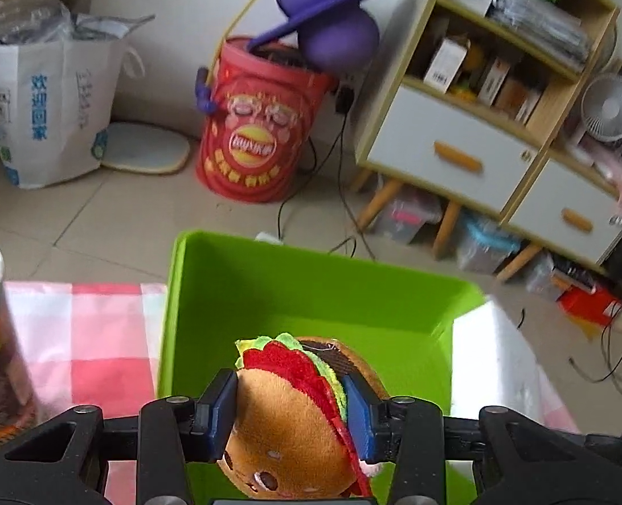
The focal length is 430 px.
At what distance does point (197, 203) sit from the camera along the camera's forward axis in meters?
0.94

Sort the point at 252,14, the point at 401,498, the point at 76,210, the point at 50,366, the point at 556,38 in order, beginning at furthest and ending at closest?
1. the point at 252,14
2. the point at 76,210
3. the point at 556,38
4. the point at 50,366
5. the point at 401,498

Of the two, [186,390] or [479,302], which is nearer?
[186,390]

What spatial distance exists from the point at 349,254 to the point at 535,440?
903mm

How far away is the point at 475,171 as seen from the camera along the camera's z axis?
90.0 cm

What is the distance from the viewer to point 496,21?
27.63 inches

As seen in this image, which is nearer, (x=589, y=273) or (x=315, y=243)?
(x=315, y=243)

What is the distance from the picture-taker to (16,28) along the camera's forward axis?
0.64 m

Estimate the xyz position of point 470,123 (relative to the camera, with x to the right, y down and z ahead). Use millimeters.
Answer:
(338, -277, 831)

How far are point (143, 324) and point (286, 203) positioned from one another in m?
0.79

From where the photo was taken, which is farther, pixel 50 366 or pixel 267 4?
pixel 267 4

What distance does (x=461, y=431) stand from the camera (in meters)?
0.09

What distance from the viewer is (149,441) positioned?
0.08m

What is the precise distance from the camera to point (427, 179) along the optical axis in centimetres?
91.8

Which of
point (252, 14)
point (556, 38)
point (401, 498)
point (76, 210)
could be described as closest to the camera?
point (401, 498)

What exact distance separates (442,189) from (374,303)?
66.6 cm

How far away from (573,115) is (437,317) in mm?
968

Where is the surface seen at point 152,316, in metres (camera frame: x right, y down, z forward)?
(-0.114, 0.045, 0.290)

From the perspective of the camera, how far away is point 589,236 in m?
0.98

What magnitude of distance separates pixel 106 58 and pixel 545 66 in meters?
1.00

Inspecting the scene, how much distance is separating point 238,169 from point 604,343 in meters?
1.21

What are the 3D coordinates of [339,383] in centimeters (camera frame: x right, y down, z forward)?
(0.9, 4.0, 12.7)

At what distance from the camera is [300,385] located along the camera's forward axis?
12.5 cm
